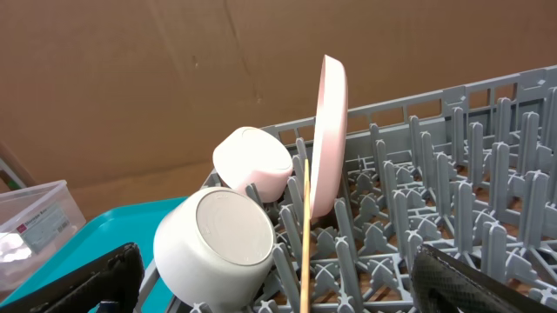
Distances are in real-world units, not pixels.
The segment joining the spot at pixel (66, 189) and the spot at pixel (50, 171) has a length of 15.4 in.
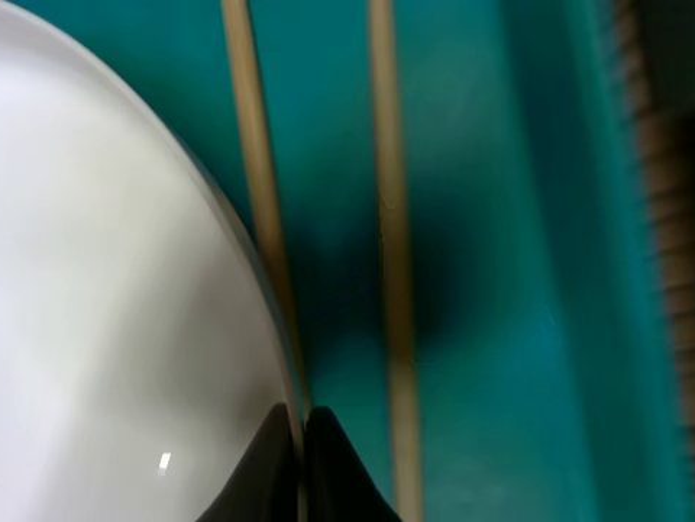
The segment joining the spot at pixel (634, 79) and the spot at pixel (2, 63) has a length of 6.2 in.
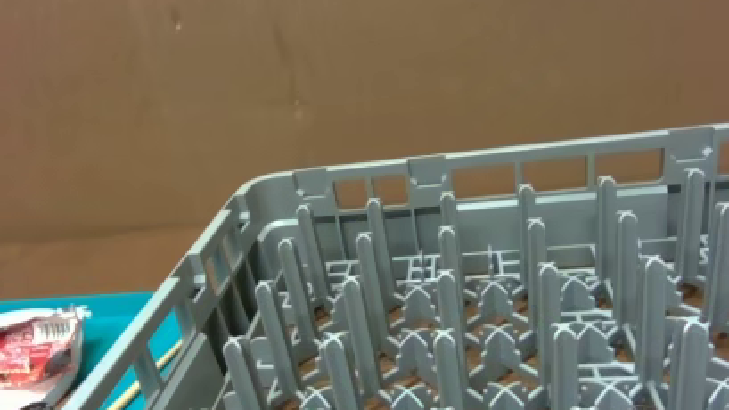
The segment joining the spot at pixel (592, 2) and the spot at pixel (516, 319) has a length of 12.1 in.
